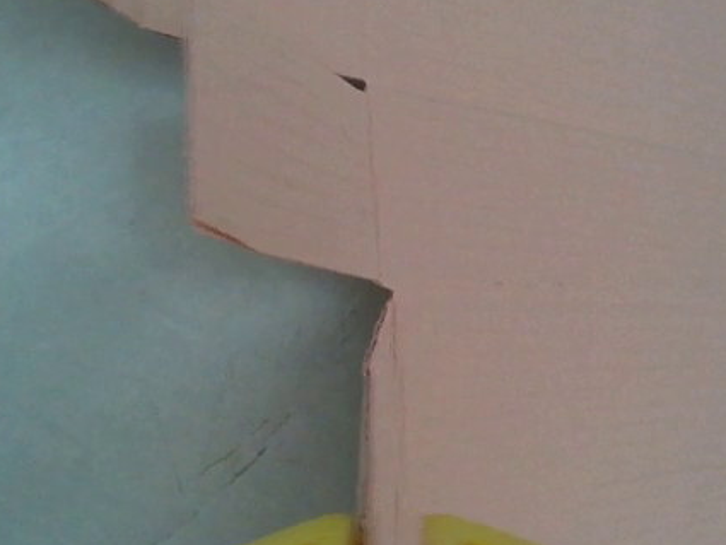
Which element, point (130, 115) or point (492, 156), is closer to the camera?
point (130, 115)

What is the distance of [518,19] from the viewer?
0.152m

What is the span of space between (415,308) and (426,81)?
0.156 feet

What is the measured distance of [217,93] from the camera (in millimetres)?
108

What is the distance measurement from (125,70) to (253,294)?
0.046 metres

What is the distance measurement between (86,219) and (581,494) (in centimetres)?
12.0

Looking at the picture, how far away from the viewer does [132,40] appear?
0.123 m

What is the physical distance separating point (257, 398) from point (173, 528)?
0.028m

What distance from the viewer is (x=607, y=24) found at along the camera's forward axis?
0.164m

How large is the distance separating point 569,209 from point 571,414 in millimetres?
48

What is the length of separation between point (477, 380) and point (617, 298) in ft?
0.149

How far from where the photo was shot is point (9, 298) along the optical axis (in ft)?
0.371

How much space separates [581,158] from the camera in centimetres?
15.9

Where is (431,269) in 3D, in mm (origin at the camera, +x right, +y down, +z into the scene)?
(14, -1, 140)

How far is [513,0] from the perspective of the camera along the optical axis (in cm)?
15.2

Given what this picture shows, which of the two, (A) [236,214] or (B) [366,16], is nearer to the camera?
(A) [236,214]

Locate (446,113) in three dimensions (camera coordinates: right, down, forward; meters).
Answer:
(0.018, -0.034, 0.144)

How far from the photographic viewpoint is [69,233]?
0.117 meters

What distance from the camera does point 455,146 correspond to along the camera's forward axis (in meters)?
0.144

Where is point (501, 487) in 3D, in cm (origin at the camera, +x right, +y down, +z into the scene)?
(3.0, 4.6, 14.1)

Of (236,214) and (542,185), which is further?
(542,185)
